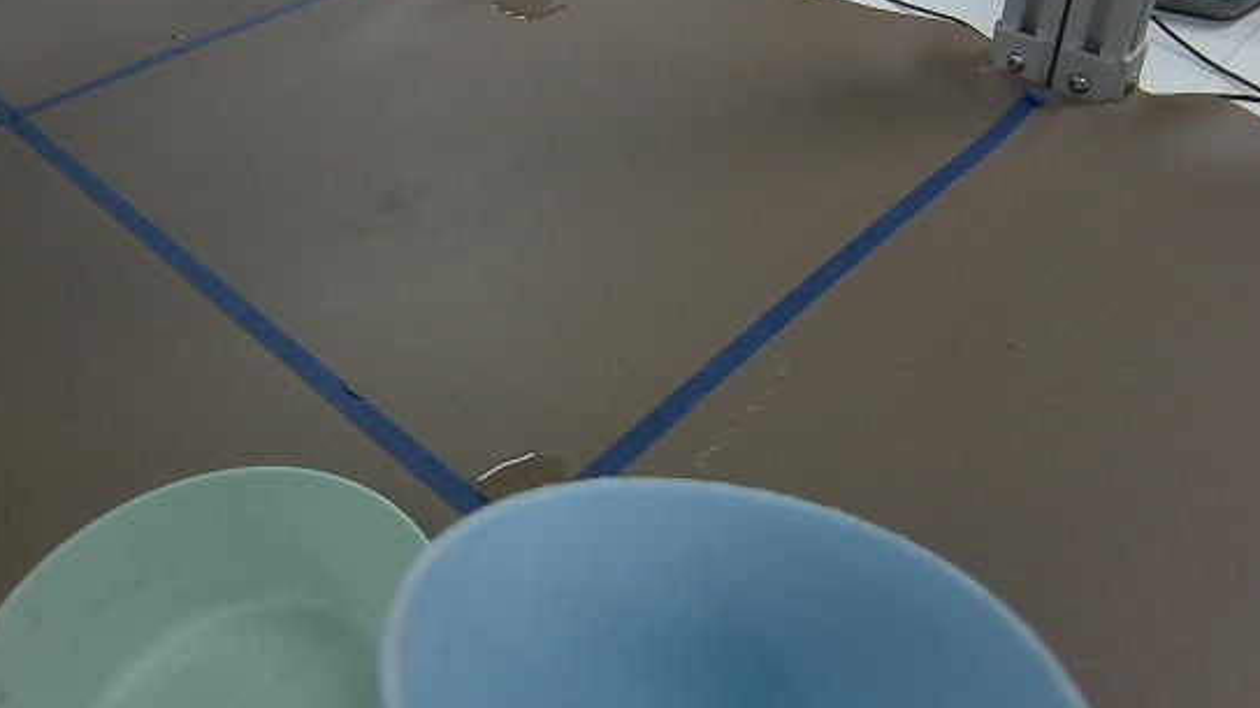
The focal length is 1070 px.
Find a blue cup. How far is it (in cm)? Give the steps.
Position in the image: (604, 632)
Endpoints: (386, 631), (1031, 631)
Apparent size = 1031 - 386 = 645 px
Physical size ≈ 10.0 cm
Distance from the camera = focal length * physical size / apparent size = 1070 * 10.0 / 645 = 16.6 cm
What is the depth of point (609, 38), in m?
0.622
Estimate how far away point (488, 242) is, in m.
0.468
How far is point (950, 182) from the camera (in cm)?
48.8
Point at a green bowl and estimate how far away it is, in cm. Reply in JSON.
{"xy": [196, 639], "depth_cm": 30.9}
